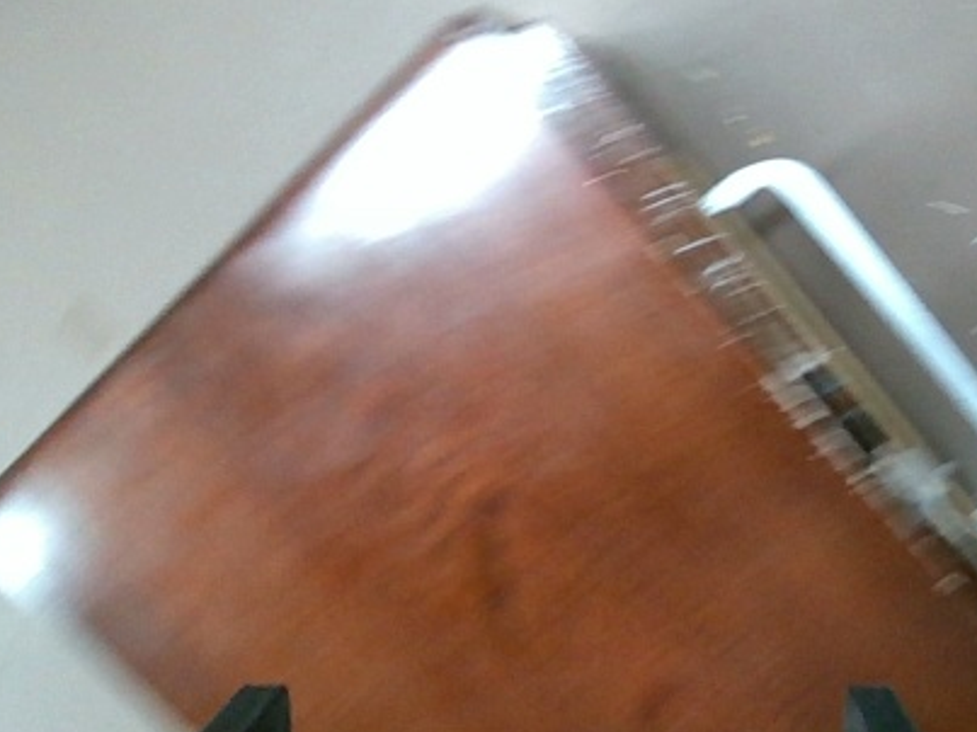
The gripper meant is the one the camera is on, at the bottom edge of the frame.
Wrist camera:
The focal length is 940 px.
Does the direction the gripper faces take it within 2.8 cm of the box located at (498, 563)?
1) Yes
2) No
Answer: 2)
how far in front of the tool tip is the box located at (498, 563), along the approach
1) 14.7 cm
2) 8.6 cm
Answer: 1)
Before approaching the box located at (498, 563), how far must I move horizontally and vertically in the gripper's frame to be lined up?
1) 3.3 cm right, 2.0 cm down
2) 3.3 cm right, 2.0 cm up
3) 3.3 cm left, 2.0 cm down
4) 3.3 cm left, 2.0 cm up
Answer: 3)
